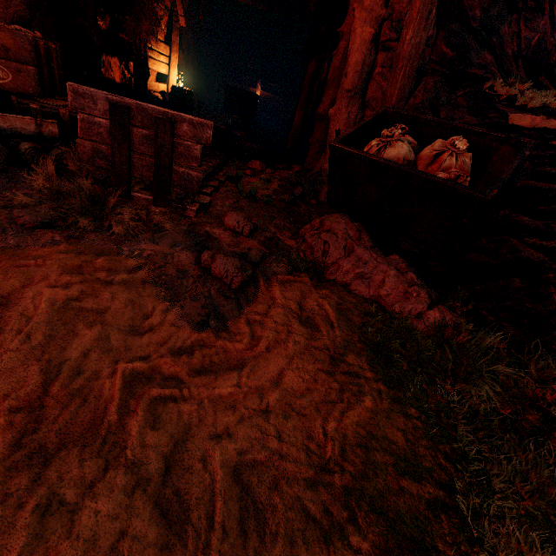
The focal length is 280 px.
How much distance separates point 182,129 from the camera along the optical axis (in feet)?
7.94

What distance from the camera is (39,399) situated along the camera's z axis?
54.2 inches

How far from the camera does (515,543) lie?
1.32 metres

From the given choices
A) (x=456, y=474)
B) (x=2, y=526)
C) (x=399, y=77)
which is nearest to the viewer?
(x=2, y=526)

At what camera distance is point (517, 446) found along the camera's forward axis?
169cm

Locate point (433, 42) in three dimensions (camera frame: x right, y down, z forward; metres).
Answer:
(2.61, -3.94, 4.64)

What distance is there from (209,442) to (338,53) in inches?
251

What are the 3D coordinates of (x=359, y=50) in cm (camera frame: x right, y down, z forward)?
(120, -335, 410)

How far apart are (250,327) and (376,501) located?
4.18 ft

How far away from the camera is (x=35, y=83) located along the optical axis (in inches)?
124

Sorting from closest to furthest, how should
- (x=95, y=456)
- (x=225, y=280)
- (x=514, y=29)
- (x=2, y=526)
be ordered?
(x=2, y=526), (x=95, y=456), (x=225, y=280), (x=514, y=29)

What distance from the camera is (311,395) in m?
1.75

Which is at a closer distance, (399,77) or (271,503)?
(271,503)

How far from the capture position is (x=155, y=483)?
1.25 meters

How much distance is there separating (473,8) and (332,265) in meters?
5.57

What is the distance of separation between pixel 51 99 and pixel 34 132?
34.0 inches

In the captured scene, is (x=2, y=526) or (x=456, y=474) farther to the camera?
(x=456, y=474)

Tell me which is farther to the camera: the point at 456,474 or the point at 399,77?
the point at 399,77

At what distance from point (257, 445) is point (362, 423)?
616 mm

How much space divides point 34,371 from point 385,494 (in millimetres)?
1881

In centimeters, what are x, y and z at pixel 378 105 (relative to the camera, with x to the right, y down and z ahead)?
(153, -263, 425)

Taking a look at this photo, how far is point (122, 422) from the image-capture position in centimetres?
143

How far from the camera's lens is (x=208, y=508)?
123 centimetres
